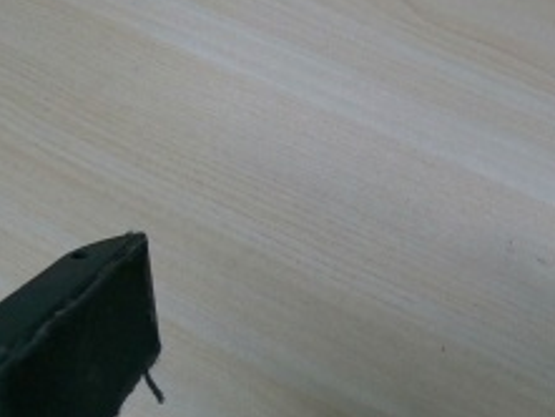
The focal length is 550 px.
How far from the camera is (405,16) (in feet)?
0.630

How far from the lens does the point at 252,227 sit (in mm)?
168

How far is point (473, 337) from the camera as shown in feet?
0.467

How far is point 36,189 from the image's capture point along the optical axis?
0.609 feet

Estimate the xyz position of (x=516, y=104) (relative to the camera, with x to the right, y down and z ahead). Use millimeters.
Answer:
(78, -34, 170)

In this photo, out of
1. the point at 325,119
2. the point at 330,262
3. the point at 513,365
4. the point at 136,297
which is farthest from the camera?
the point at 325,119

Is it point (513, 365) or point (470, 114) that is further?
point (470, 114)

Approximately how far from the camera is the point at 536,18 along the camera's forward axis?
18.3 cm

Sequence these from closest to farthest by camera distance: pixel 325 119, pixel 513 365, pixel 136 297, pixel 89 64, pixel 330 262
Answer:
pixel 136 297 < pixel 513 365 < pixel 330 262 < pixel 325 119 < pixel 89 64

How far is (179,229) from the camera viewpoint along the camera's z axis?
0.562ft

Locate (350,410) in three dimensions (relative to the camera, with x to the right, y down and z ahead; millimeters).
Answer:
(19, 53, 141)

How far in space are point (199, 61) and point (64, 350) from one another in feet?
0.470

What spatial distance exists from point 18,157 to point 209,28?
0.251 feet

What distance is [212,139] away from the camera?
0.600 feet

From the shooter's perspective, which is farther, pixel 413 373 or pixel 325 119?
pixel 325 119

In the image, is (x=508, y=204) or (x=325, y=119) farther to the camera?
(x=325, y=119)

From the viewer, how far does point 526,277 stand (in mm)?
147

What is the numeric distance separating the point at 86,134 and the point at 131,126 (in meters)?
0.015

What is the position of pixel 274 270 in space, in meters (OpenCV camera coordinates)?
(0.000, 0.018, 0.161)

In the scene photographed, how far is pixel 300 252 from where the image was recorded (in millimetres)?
162

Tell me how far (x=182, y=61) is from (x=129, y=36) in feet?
0.077

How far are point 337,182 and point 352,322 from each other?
0.145 ft

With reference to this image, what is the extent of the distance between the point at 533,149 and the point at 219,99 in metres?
0.104
